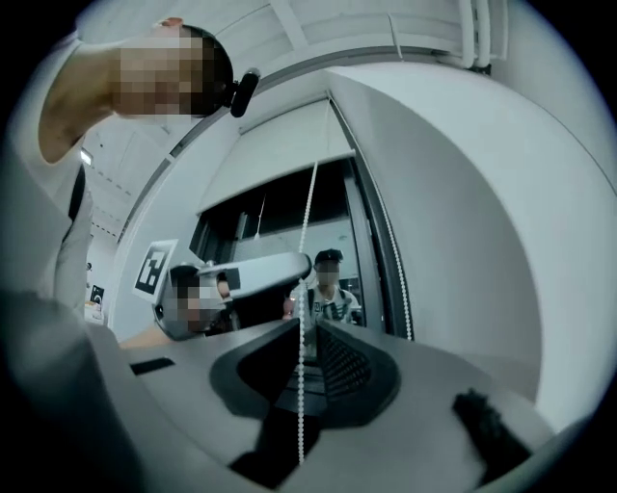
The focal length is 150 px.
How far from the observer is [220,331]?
12.6cm

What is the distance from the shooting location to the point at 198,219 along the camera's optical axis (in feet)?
2.00

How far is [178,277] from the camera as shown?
0.11 metres

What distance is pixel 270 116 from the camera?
2.815ft

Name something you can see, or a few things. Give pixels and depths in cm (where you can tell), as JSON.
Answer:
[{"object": "chain", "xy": [306, 221]}, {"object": "pale blind", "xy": [281, 160], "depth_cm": 51.1}]

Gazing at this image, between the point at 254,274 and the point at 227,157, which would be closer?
the point at 254,274

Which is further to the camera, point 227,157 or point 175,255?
point 227,157

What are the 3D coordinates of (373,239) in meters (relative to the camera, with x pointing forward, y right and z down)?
(0.338, 0.154, -0.021)

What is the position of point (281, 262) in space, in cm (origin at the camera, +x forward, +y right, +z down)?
(12.9, -2.6, 1.3)

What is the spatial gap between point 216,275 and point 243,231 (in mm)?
710

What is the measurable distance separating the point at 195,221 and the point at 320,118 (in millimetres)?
812

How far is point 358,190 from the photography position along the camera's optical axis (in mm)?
411

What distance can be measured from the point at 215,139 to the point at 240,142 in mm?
181

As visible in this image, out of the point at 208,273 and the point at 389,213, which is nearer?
the point at 208,273

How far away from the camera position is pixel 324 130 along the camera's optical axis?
525 millimetres

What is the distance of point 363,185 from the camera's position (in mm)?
362

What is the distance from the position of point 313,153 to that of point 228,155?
2.291 ft

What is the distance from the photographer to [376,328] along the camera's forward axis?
0.828ft
